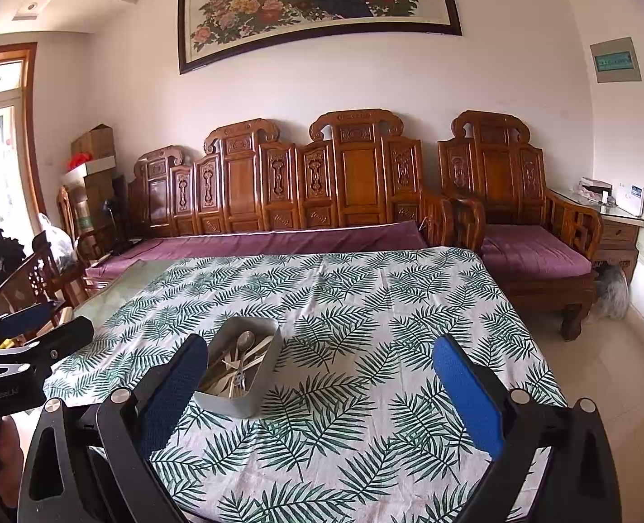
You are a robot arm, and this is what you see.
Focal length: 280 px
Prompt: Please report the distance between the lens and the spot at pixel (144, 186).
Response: 175.7 centimetres

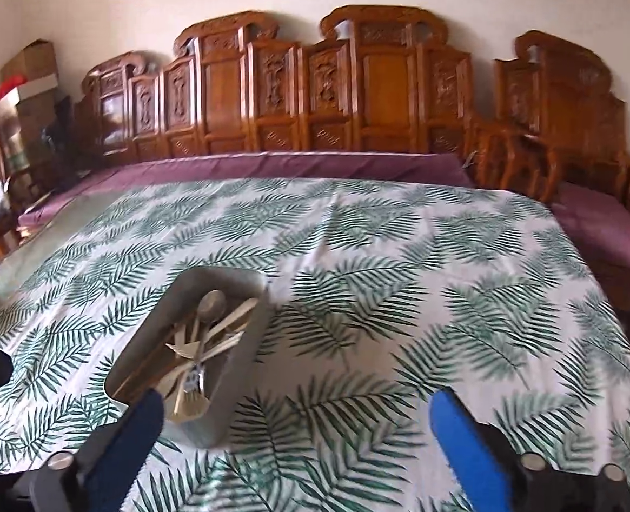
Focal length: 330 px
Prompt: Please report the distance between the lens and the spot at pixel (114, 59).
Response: 135.3 centimetres

